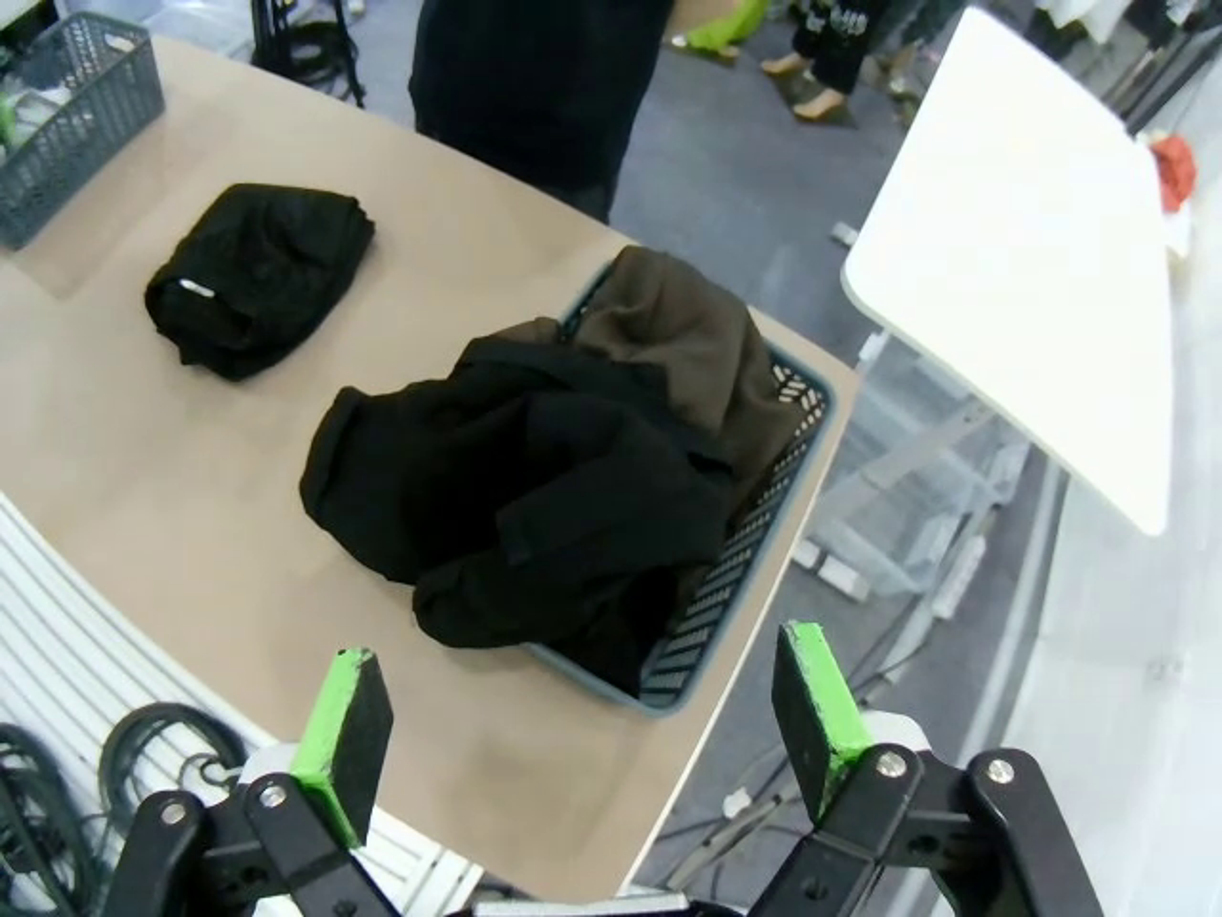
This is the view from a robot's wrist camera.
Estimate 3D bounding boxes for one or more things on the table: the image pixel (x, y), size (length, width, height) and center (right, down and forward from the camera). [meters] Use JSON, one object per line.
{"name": "folded black garment", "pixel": [262, 266], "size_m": [0.208, 0.172, 0.065], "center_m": [-0.339, -0.178, 0.594]}

